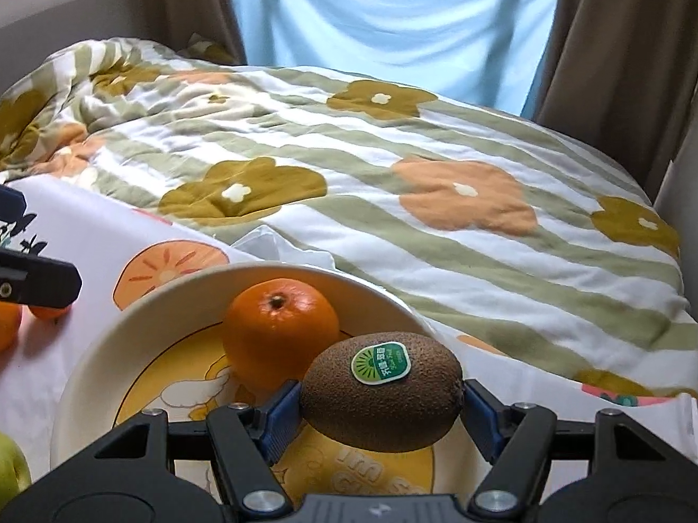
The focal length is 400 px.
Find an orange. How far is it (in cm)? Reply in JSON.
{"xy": [281, 331], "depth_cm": 17.3}
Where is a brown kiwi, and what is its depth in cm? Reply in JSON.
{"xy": [381, 389], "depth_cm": 11.9}
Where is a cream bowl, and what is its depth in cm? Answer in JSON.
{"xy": [98, 360], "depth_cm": 16.3}
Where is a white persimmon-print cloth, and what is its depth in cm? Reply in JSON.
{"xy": [93, 233], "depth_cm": 27.3}
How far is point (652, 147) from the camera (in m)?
0.994
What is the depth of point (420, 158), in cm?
77.7
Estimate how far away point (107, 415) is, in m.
0.160
